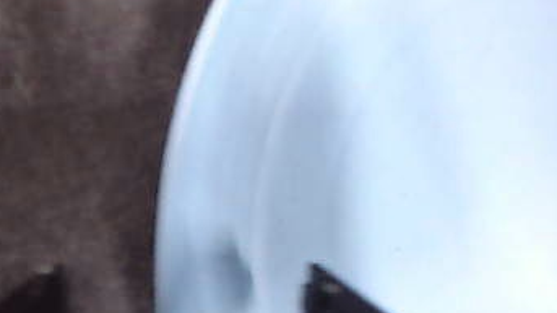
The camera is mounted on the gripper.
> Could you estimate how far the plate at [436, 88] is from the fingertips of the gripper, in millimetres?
72 millimetres, roughly.
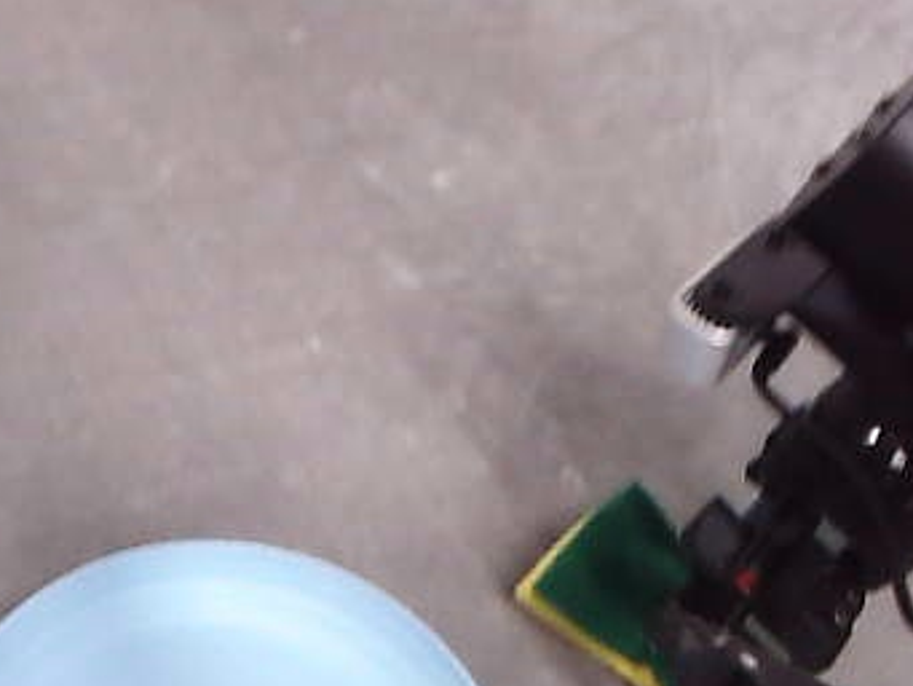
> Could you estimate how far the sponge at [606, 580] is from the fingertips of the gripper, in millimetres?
379 millimetres, roughly.
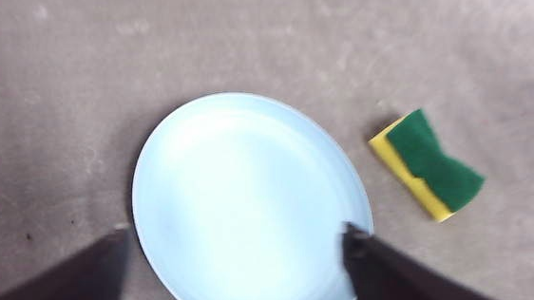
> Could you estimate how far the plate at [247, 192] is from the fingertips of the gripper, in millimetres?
235 millimetres, roughly.
